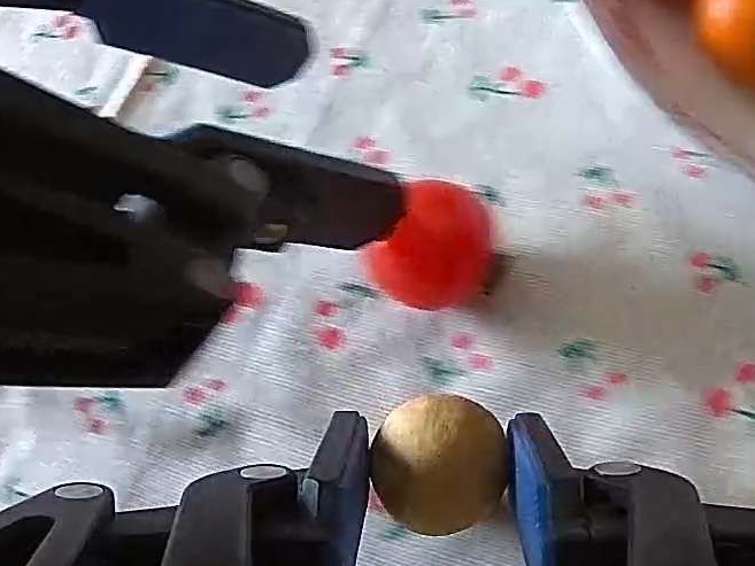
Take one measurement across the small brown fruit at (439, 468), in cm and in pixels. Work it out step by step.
Physical size ~ 2.3 cm
Endpoints: (439, 394), (439, 535)
Apparent size = 535 - 394 = 141 px
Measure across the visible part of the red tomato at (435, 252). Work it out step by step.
Physical size ~ 2.9 cm
Endpoints: (402, 303), (474, 193)
Apparent size = sqrt((474 - 402)**2 + (303 - 193)**2) = 131 px
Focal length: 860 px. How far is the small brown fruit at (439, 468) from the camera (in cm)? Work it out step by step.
Depth = focal length * physical size / apparent size = 860 * 2.3 / 141 = 14.0 cm
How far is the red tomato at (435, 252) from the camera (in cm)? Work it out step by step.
Depth = focal length * physical size / apparent size = 860 * 2.9 / 131 = 19.0 cm
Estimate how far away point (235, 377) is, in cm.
19.5
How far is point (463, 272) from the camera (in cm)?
18.6
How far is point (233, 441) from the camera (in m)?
0.187
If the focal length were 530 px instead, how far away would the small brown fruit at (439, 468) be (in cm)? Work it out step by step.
Depth = focal length * physical size / apparent size = 530 * 2.3 / 141 = 8.6 cm
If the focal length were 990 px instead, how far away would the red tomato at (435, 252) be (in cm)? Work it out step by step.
Depth = focal length * physical size / apparent size = 990 * 2.9 / 131 = 21.9 cm
